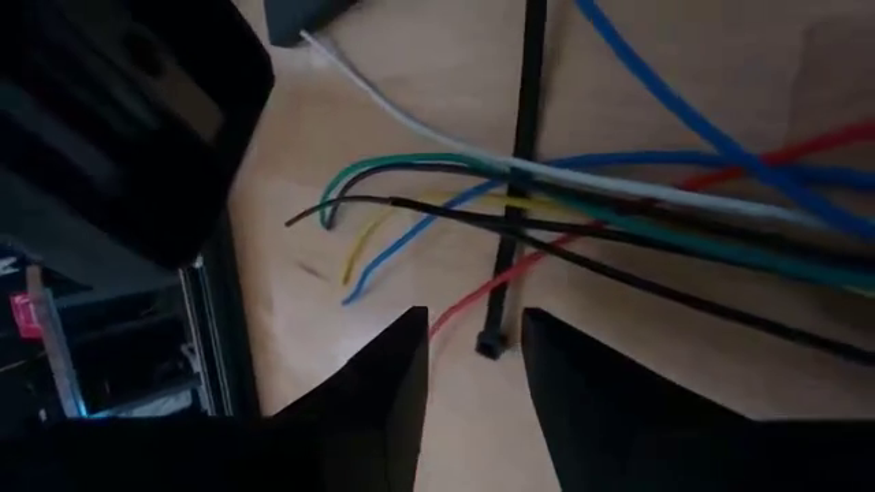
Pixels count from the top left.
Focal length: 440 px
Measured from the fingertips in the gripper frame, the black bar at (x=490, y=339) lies 0.5 cm right, 1.7 cm down and 2.3 cm forward.
